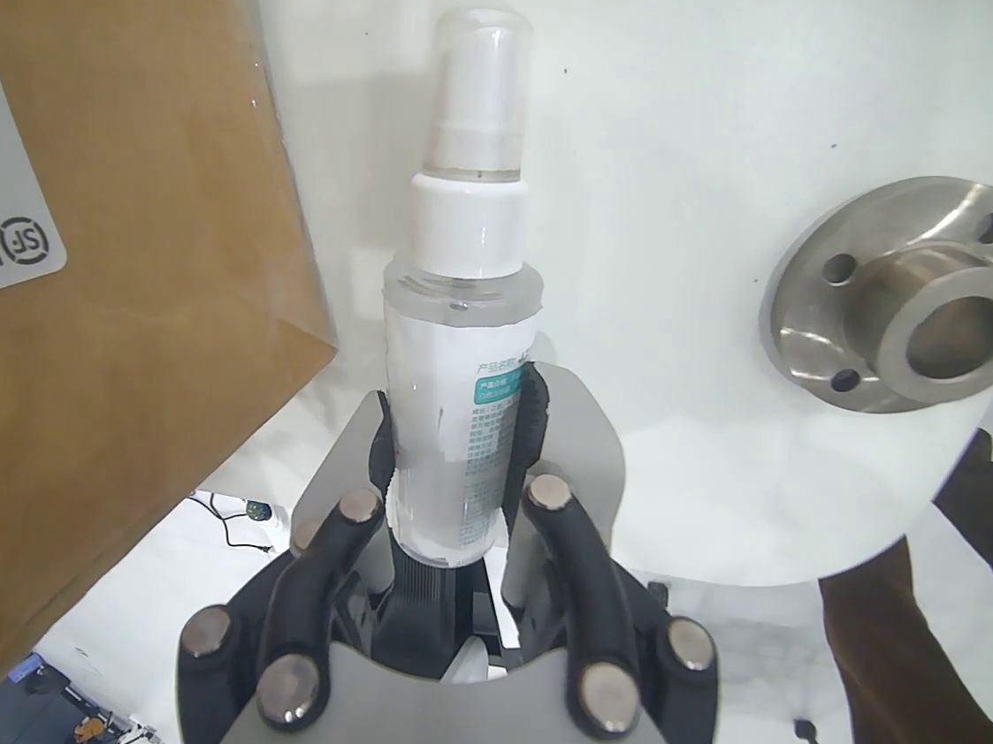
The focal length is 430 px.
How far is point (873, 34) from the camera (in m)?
0.070
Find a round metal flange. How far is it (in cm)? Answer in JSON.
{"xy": [908, 302], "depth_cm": 7.6}
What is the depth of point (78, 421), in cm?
7.2
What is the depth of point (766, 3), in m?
0.073
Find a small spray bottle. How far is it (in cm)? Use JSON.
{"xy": [460, 299], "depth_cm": 9.1}
